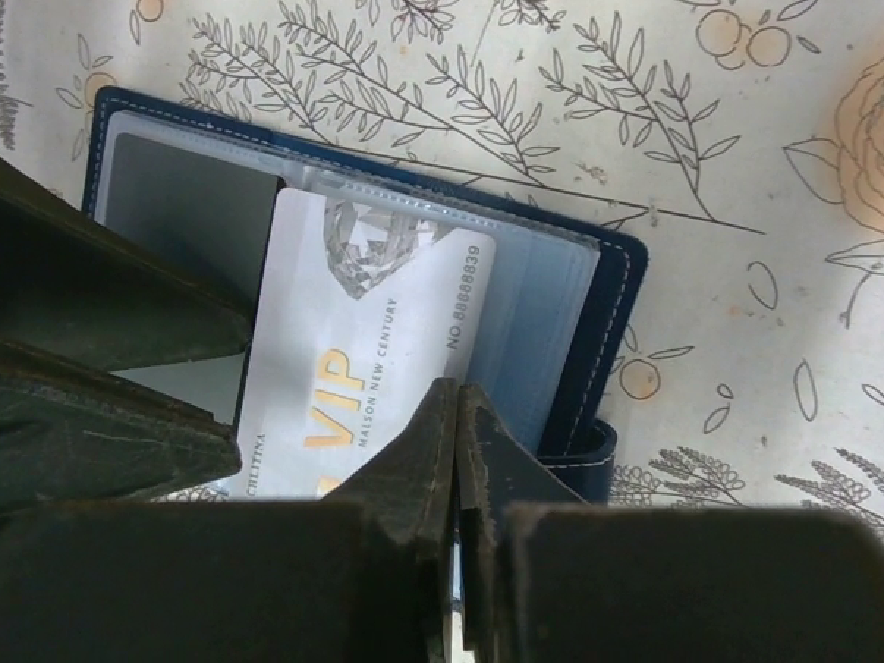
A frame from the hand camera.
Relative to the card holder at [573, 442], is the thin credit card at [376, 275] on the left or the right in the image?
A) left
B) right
A
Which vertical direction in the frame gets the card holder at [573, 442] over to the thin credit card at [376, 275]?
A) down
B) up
B
